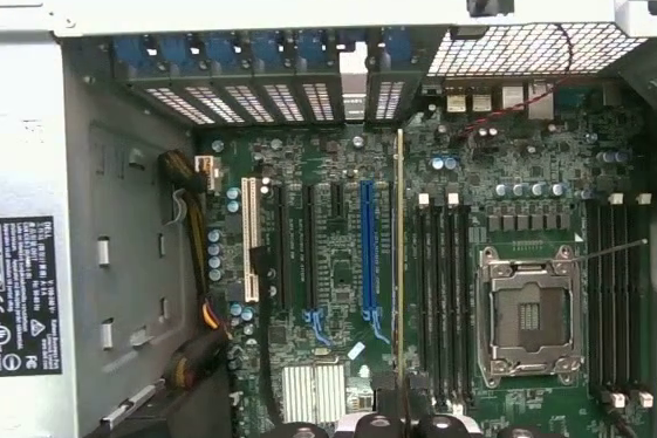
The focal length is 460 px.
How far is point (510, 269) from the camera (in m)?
0.338
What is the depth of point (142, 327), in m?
0.250
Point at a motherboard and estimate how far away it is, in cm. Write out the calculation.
Pixel: (525, 321)
Edge pixels: (208, 276), (646, 274)
Apparent span = √((646 − 208)² + (276 − 274)²) = 438 px
Real span ≈ 32.1 cm
Distance from the camera = focal length × real span ÷ apparent span = 460 × 32.1 ÷ 438 = 33.7 cm
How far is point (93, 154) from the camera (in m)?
0.207
